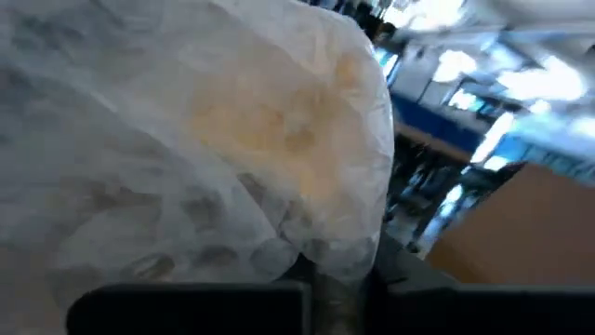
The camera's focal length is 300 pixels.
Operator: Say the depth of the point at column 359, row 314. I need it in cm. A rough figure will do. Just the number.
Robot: 7
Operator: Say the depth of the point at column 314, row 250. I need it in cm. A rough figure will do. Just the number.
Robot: 7
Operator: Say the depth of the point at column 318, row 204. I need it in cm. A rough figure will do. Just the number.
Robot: 7
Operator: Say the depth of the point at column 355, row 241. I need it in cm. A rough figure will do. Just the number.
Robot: 7
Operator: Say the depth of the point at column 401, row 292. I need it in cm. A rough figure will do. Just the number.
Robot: 5
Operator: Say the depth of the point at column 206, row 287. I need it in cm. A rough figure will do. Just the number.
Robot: 3
